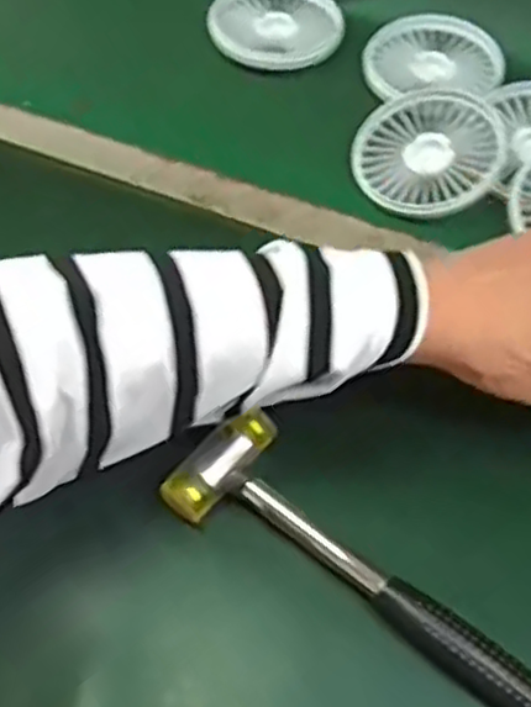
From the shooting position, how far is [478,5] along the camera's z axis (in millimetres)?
621

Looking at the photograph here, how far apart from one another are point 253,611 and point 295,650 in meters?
0.026

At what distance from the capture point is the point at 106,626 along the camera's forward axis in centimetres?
36.5

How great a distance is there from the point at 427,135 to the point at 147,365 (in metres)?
0.281

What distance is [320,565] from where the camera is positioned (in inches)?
14.58

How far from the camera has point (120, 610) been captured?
0.368 m

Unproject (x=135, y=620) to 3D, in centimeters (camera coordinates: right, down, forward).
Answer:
(-5.9, 12.0, 36.6)

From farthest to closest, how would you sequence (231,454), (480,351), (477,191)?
(477,191)
(231,454)
(480,351)

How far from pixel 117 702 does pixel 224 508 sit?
3.81 inches

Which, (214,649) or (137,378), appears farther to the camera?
(214,649)

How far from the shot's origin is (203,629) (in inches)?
14.33

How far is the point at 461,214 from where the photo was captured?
0.494 m

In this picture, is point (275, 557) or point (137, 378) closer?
point (137, 378)

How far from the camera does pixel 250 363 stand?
33.2 cm

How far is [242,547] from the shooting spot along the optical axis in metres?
0.377

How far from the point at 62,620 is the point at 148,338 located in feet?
0.462

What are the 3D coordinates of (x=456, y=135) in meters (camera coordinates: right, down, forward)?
(0.116, -0.131, 0.515)

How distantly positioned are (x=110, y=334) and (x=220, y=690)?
16.3 centimetres

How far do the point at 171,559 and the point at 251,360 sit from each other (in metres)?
0.109

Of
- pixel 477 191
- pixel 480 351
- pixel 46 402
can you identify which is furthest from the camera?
pixel 477 191

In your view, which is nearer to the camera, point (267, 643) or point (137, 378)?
point (137, 378)

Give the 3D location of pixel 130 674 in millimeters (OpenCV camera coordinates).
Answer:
(-60, 141, 356)

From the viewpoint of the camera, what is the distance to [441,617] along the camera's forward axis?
1.147 ft
